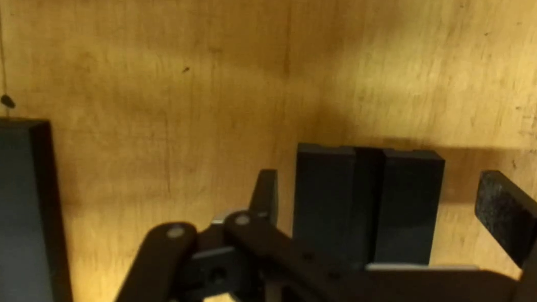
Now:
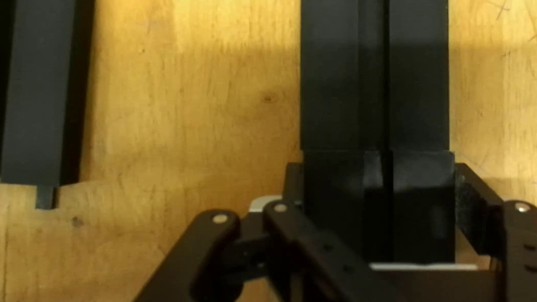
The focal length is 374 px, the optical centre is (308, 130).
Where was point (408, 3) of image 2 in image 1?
out of view
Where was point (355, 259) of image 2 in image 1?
on the gripper
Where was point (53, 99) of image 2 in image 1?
out of view
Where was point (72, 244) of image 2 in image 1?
out of view
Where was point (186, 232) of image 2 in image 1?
on the gripper
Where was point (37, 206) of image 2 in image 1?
out of view
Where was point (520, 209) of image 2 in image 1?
on the gripper
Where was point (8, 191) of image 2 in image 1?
out of view
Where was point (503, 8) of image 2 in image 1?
out of view
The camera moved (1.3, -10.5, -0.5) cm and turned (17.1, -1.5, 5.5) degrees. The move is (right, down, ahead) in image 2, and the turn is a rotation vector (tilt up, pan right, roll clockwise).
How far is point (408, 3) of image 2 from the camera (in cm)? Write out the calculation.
Same point in image 1: out of view, so can't triangulate
Depth by eye ≈ 16.1 cm
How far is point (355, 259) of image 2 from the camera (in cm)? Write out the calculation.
Same point in image 1: it moves with the camera, so can't triangulate
Depth by eye ≈ 9.0 cm
